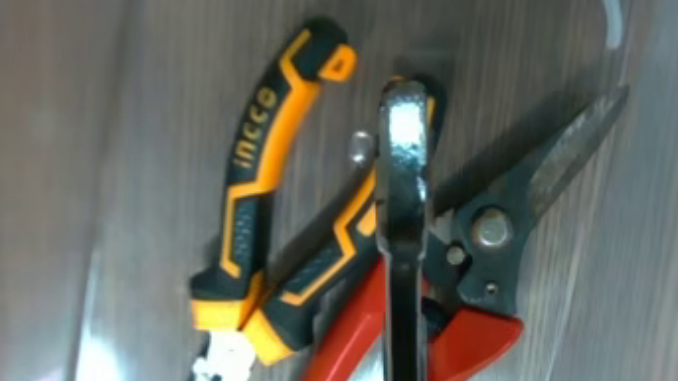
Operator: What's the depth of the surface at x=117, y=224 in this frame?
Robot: About 218 millimeters.
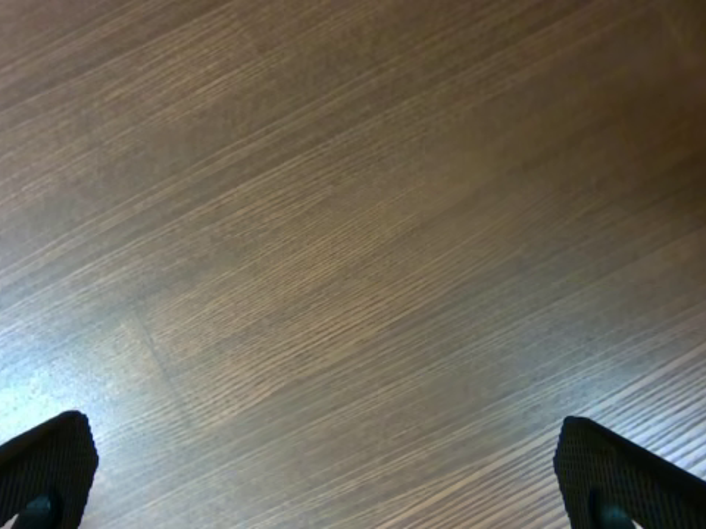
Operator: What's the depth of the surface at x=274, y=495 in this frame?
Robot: About 337 millimeters.
